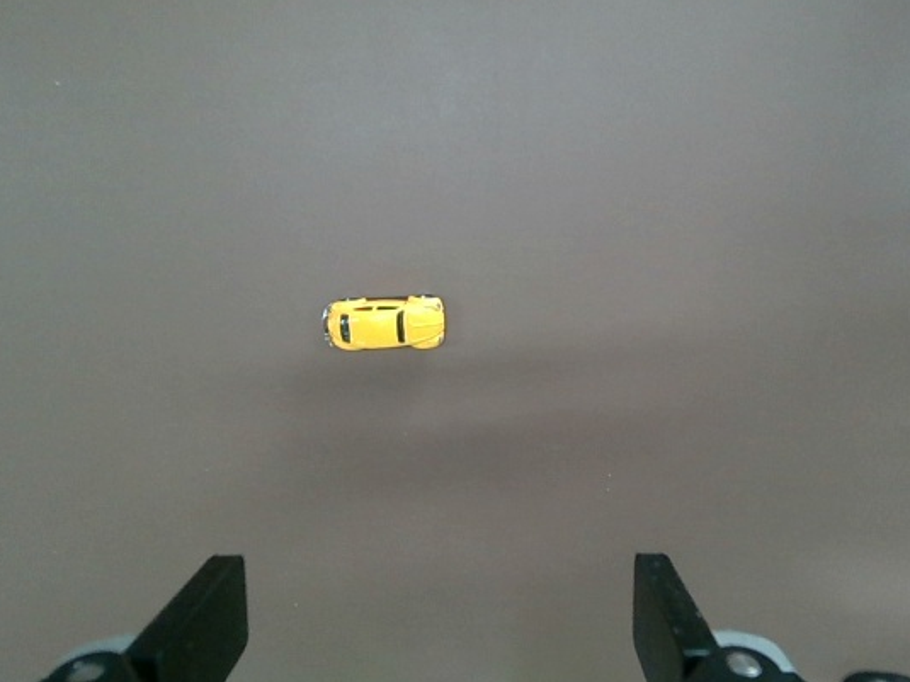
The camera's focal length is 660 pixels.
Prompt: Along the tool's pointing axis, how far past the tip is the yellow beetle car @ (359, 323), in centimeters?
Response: 42.4

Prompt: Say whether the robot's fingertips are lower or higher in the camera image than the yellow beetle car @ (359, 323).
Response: lower

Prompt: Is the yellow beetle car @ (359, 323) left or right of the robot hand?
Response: left

